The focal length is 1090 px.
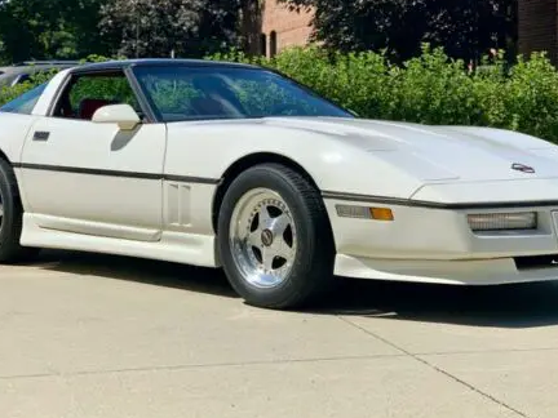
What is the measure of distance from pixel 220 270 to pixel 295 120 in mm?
1400

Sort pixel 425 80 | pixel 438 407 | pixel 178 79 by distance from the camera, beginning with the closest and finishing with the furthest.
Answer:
pixel 438 407 < pixel 178 79 < pixel 425 80

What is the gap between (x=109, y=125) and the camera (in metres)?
6.87

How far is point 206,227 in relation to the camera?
627 cm

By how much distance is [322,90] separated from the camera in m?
14.8

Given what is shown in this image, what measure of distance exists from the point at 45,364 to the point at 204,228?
171cm

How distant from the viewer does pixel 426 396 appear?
4278 mm

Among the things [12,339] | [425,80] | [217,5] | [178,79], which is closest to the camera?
[12,339]

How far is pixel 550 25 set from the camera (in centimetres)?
2025

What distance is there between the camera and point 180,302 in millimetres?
6254

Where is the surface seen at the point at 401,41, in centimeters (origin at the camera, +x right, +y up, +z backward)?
(228, 312, -2038)

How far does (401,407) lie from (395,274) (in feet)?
5.21

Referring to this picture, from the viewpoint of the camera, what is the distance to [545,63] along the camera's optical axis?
1608 cm

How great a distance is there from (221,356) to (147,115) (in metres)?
2.22

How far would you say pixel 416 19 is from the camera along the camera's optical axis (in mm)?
19672

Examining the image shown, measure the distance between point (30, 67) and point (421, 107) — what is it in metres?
7.14

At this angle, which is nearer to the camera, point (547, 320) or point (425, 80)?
point (547, 320)

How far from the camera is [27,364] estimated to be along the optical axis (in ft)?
15.6

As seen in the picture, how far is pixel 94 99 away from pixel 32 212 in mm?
870

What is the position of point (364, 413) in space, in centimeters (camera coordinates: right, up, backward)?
(32, -75, -404)

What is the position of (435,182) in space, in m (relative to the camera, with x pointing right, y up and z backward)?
(0.79, 0.13, -5.52)

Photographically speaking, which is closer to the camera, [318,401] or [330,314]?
[318,401]

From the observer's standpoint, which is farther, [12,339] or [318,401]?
[12,339]
